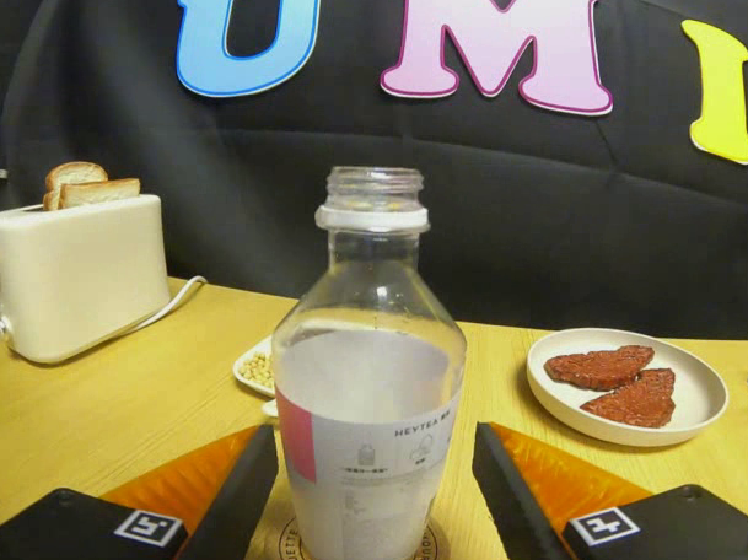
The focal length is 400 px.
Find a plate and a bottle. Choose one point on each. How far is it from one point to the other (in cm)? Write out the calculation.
Plate: at (698, 383), depth ~ 28.1 cm
Bottle: at (365, 343), depth ~ 10.1 cm
Offset in the image plane ~ 32.1 cm
Depth offset = 28.1 - 10.1 = 18.0 cm
Distance = sqrt(offset in the image plane**2 + depth offset**2) = sqrt(32.1**2 + 18.0**2) = 36.8 cm
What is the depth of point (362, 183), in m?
0.11
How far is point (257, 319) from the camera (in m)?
0.45
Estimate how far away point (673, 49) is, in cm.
42.1
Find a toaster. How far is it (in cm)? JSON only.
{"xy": [75, 257], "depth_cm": 30.6}
